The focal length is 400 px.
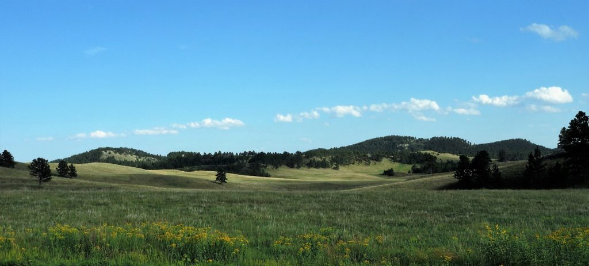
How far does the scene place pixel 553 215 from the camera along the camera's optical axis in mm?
17531

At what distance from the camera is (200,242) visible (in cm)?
920

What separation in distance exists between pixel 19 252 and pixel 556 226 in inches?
636

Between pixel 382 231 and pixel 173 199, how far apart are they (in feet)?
48.3

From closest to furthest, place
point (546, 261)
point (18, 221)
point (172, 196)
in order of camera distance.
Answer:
point (546, 261), point (18, 221), point (172, 196)

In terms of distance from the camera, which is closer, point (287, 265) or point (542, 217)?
point (287, 265)

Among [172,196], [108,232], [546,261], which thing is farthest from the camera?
[172,196]

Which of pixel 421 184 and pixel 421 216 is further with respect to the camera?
pixel 421 184

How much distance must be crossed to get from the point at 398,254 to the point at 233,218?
899 centimetres

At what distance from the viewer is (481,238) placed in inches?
369

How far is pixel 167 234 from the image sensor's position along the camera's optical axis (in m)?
10.0

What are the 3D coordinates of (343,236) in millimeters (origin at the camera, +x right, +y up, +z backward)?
(1428, -3059, -11758)

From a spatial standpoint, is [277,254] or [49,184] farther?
[49,184]

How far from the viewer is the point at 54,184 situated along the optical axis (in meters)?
61.6

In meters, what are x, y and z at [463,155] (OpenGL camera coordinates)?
(29.27, -3.97, -69.12)

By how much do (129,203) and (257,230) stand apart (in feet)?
37.1

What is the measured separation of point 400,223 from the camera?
15.4m

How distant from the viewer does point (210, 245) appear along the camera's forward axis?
30.2ft

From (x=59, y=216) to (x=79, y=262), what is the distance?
9.56 meters

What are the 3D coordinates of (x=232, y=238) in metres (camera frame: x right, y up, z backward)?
(-1.59, -2.68, -10.19)

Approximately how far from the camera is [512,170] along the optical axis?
6881cm

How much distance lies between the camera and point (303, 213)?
723 inches

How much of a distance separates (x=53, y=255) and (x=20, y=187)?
172 feet
